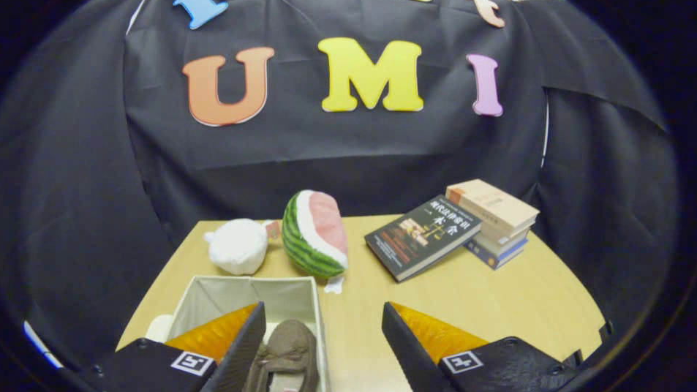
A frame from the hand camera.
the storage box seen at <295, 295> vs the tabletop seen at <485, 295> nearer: The storage box
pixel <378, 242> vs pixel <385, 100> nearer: Pixel <378, 242>
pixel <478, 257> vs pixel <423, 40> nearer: Pixel <478, 257>
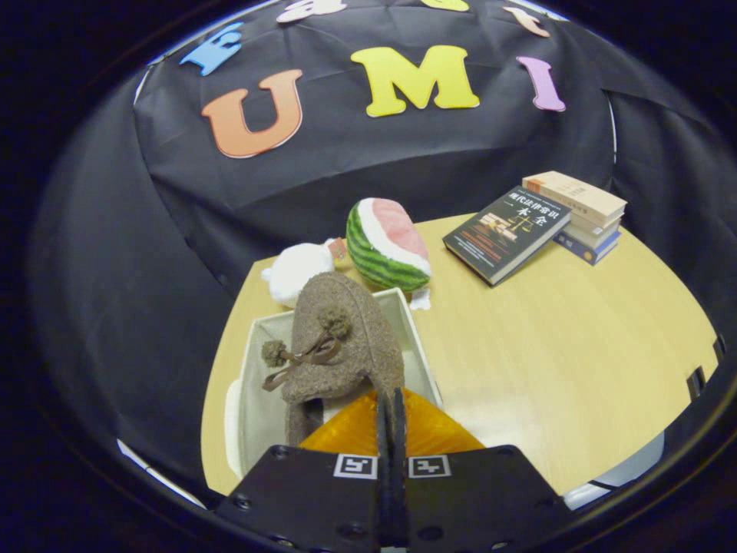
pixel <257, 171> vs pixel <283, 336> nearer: Pixel <283, 336>
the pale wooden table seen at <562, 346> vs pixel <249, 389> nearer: Pixel <249, 389>
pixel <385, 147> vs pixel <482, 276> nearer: Pixel <482, 276>
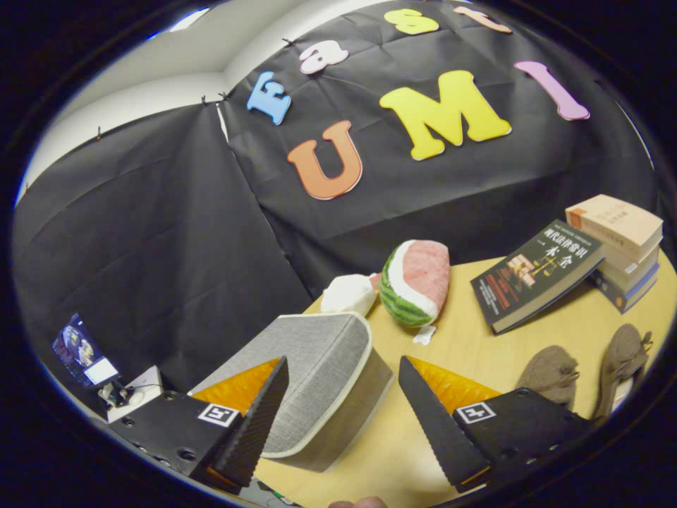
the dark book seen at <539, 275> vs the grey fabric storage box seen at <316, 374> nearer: The grey fabric storage box
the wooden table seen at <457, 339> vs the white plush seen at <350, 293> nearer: The wooden table
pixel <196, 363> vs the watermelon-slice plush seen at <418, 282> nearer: The watermelon-slice plush seen at <418, 282>
